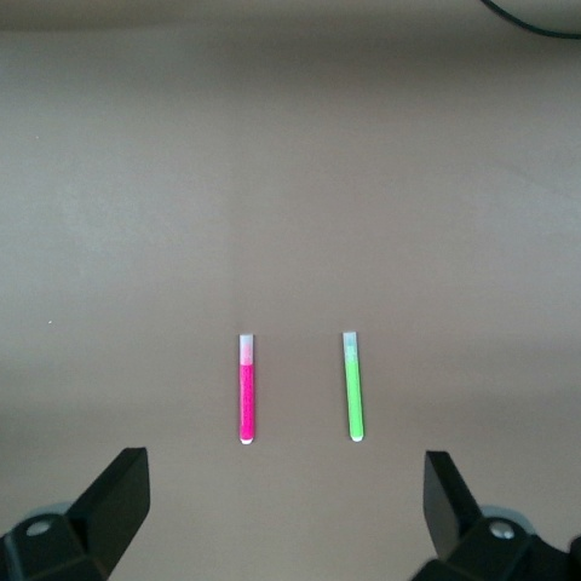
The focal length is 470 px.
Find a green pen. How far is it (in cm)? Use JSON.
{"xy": [350, 338], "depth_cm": 56.3}
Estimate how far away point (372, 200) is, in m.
0.557
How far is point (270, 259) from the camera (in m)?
0.562
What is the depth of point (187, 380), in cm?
57.0
